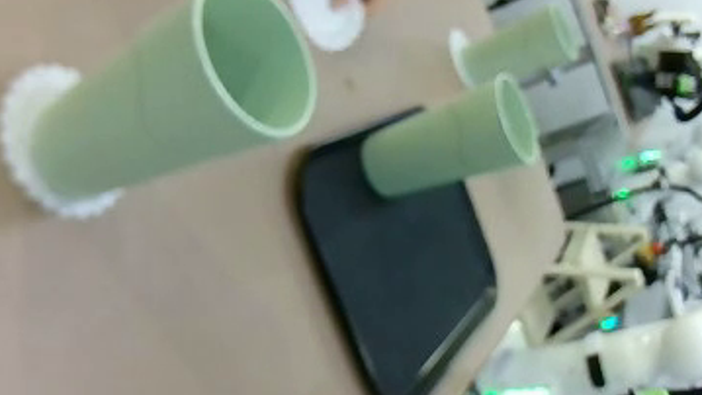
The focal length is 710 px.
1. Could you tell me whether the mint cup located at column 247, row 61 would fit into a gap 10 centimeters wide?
Yes
